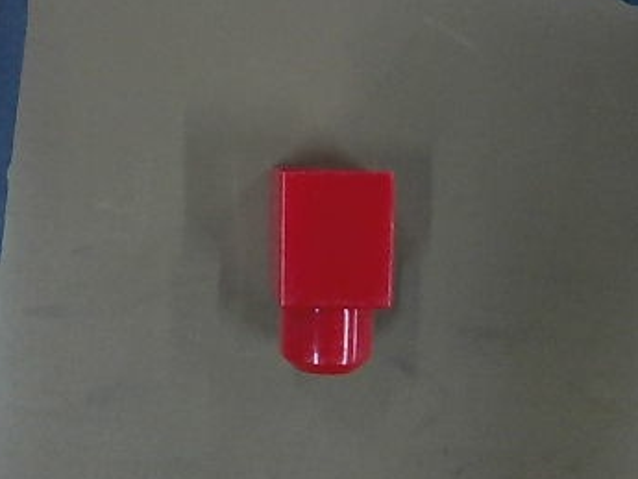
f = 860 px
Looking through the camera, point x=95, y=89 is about 243 millimeters away.
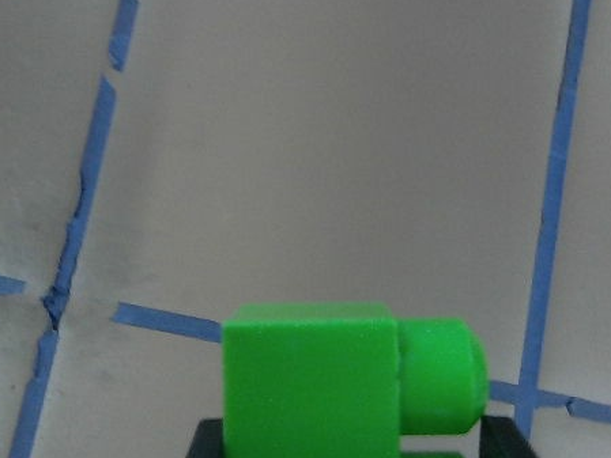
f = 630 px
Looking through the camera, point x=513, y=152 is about 330 millimeters away.
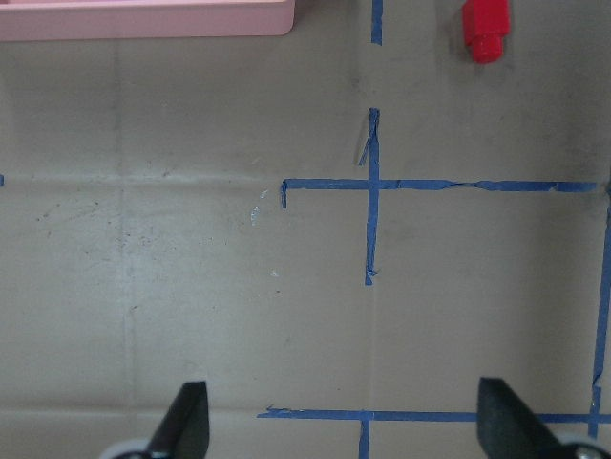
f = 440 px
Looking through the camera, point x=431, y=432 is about 469 millimeters away.
